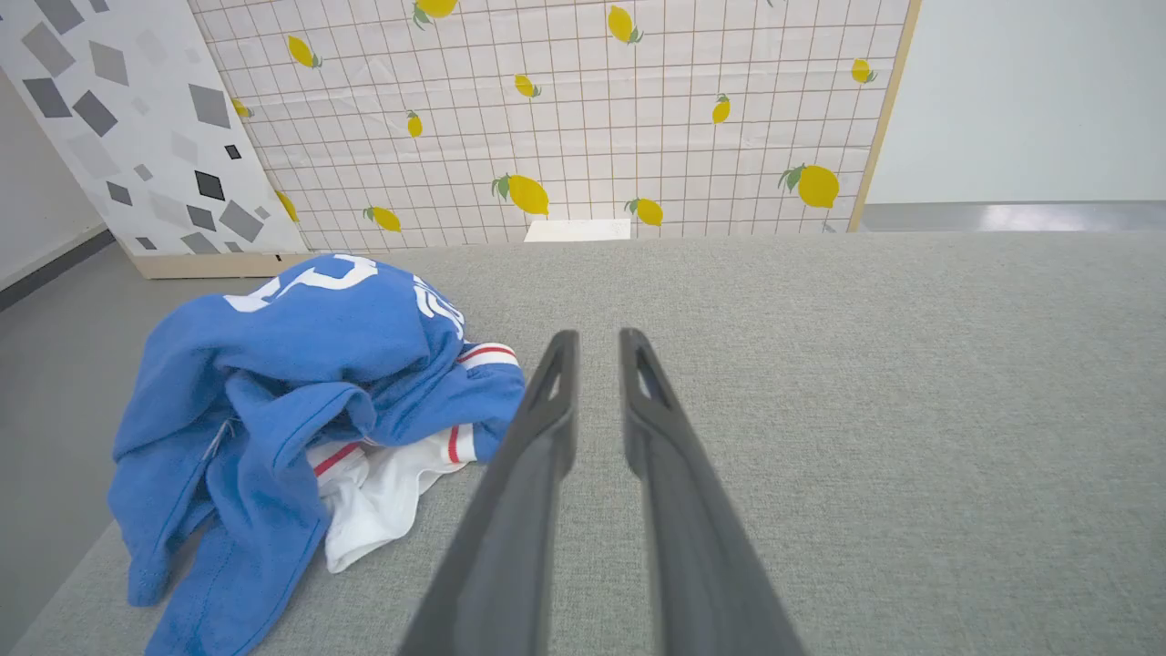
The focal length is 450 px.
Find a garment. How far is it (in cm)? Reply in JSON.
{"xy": [301, 391], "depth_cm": 19.8}
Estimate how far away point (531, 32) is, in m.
0.757
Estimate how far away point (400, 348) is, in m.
0.228
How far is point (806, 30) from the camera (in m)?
0.720
